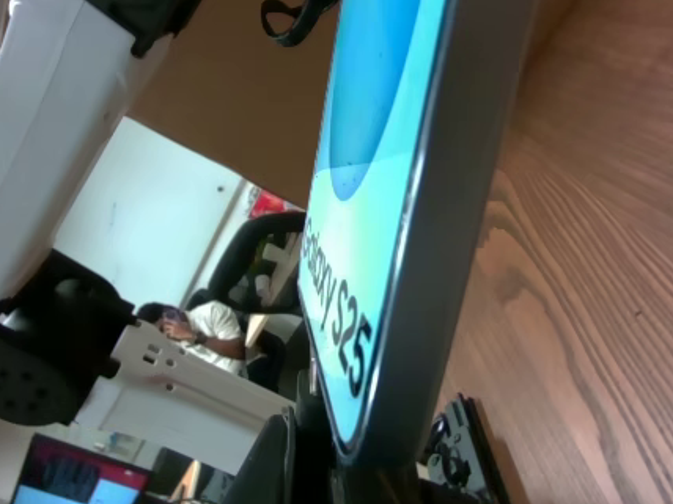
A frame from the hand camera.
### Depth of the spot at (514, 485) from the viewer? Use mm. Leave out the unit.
454

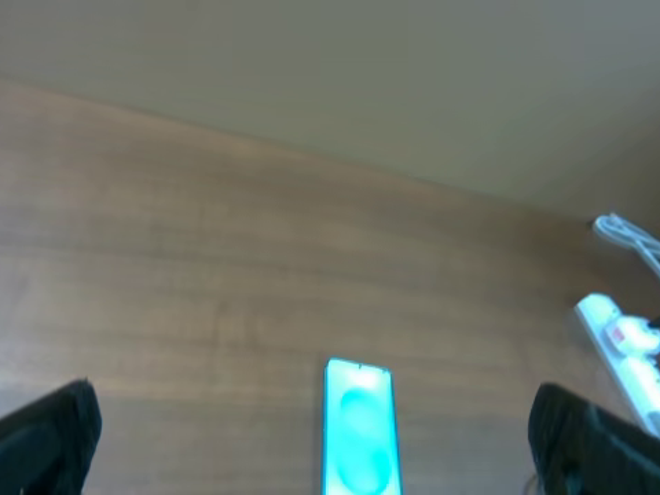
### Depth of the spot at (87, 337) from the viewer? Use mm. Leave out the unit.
360

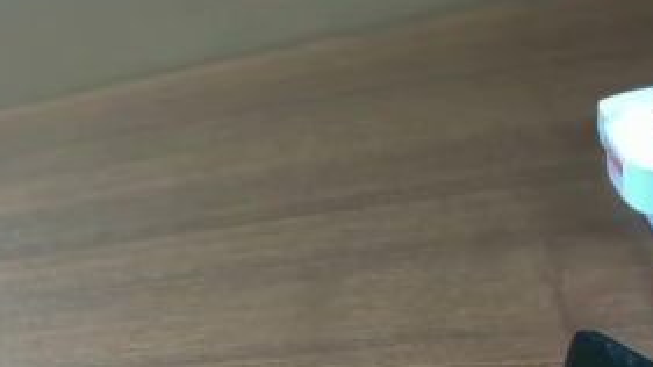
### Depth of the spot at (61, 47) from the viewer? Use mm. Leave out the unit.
618

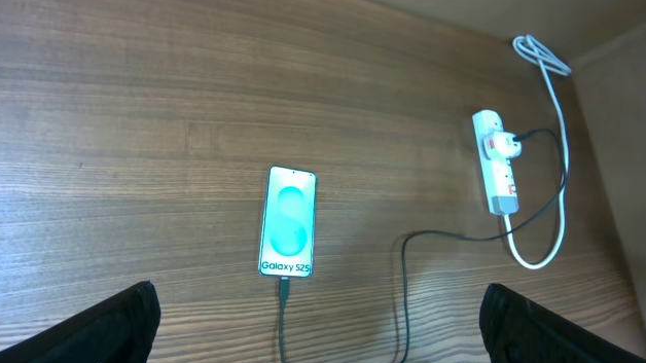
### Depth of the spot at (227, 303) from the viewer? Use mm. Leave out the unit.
395

